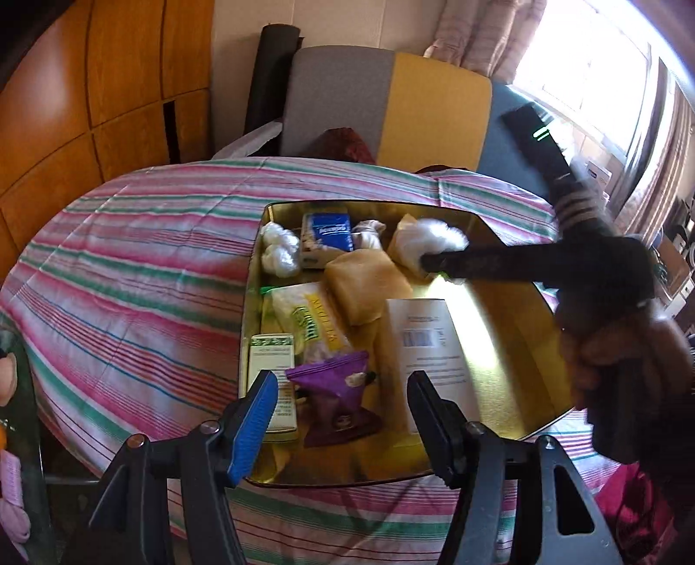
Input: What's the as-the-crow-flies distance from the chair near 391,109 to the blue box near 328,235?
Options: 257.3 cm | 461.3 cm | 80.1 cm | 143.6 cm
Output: 80.1 cm
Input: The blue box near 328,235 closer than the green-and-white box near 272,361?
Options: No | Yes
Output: No
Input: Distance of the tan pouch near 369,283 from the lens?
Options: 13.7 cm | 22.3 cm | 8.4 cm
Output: 22.3 cm
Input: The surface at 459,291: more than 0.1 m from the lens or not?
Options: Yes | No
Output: Yes
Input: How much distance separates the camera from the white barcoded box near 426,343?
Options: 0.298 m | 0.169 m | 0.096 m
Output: 0.169 m
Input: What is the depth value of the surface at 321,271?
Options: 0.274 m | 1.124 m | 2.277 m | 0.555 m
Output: 0.274 m
